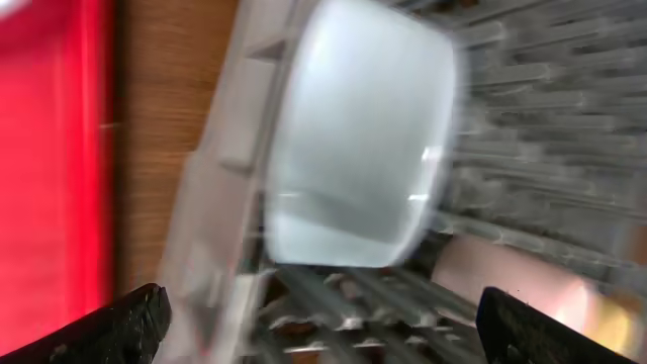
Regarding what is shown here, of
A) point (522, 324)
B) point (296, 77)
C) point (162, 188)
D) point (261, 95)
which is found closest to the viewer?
point (522, 324)

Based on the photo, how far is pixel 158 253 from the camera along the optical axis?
19.3cm

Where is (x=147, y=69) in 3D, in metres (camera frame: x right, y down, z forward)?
(-0.093, -0.060, 0.175)

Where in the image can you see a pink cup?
(505,278)

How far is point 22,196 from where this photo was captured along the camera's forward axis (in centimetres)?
15.7

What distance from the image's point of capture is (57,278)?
168 mm

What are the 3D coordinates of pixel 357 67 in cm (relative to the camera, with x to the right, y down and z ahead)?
(1.3, -4.1, 11.9)

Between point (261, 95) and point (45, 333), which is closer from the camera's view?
point (261, 95)

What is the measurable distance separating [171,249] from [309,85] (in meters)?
0.14

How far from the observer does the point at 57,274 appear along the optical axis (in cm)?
16.8

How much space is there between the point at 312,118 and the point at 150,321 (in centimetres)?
7.8

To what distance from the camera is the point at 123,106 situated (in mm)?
172

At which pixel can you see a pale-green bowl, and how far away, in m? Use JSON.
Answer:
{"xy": [359, 152], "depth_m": 0.126}

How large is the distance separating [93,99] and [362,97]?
0.13 m

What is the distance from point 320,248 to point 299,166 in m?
0.03

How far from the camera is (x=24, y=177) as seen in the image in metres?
0.16

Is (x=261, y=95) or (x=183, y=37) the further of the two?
(x=183, y=37)

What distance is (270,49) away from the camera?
132mm

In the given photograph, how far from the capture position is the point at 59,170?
0.531 feet
